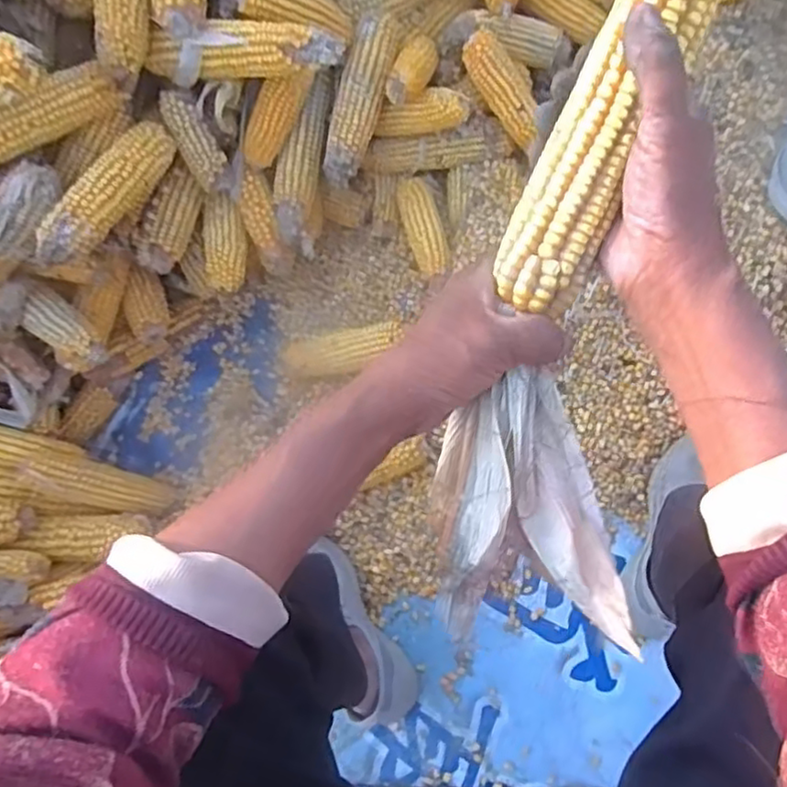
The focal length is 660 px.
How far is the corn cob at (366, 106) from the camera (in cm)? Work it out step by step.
Endpoints: (381, 8), (332, 183)
Physical span ≈ 19.8 cm
Span in pixels = √((381 - 332)² + (183 - 8)²) = 182 px
Depth = focal length · physical span / span in pixels = 660 · 19.8 / 182 = 71.8 cm
